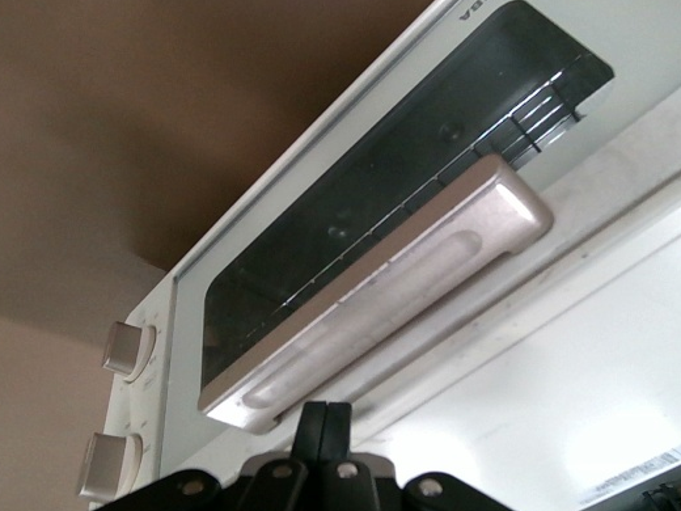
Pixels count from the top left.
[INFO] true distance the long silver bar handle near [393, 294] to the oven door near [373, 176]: 132 mm
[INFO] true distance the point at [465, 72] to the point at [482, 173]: 119 mm
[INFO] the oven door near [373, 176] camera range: 270 mm
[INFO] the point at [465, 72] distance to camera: 230 mm
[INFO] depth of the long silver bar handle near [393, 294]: 150 mm
